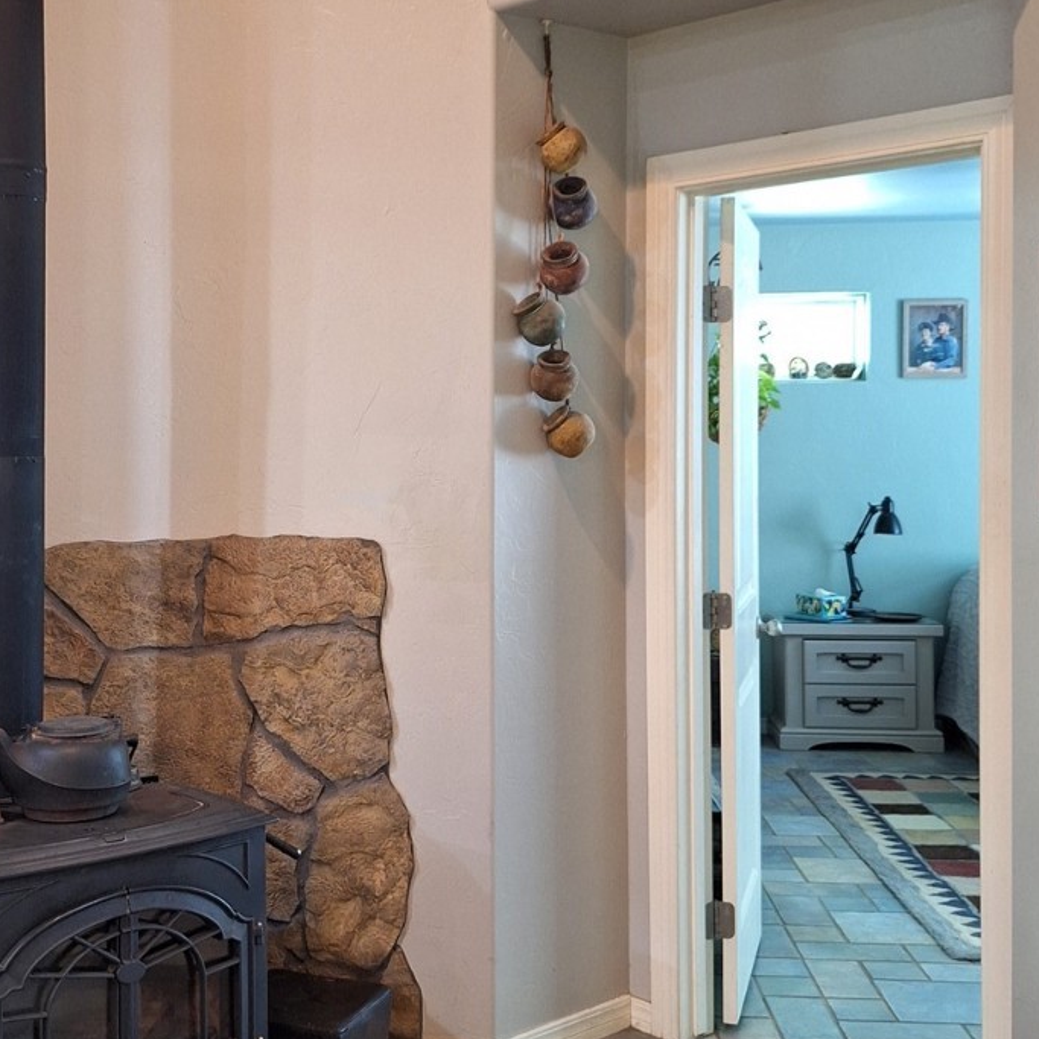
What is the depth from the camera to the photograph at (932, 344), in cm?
728.7
